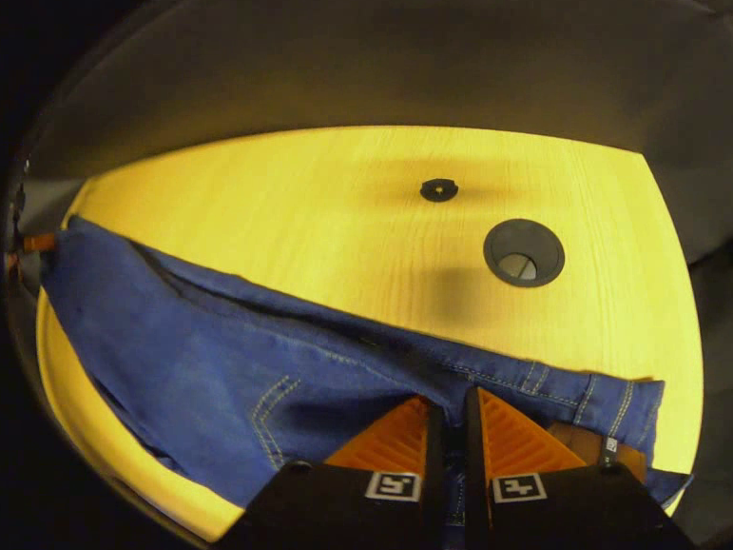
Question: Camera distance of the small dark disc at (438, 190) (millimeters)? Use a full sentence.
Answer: In this image, the depth of the small dark disc at (438, 190) is roughly 235 millimetres.

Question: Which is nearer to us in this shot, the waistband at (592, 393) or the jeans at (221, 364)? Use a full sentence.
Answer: Checking the waistband at (592, 393) against the jeans at (221, 364), the one with less depth is the waistband.

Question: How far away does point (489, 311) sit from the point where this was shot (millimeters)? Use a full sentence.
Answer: Seen from the camera, point (489, 311) lies at a depth of 187 millimetres.

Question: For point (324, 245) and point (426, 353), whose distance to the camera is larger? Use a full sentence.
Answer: Of point (324, 245) and point (426, 353), the more distant from the viewpoint is point (324, 245).

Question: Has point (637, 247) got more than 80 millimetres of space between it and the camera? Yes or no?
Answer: yes

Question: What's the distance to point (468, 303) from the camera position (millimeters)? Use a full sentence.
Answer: Point (468, 303) appears at a camera distance of 192 millimetres.

